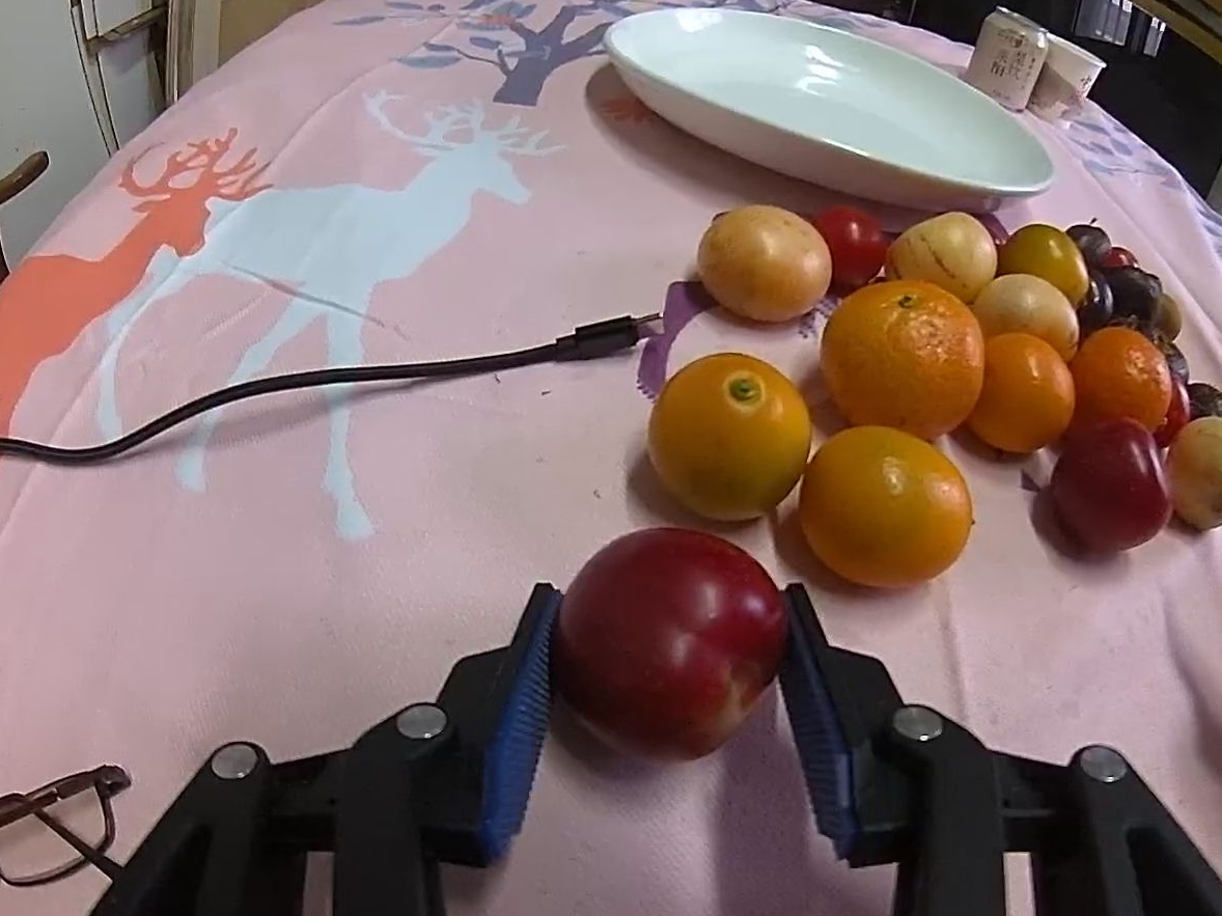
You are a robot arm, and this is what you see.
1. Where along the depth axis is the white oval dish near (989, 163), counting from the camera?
31.6 cm
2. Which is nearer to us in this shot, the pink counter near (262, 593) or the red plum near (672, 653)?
the red plum
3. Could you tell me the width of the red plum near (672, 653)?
3.7 cm
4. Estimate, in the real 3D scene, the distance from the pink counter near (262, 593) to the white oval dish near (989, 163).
39.6 cm
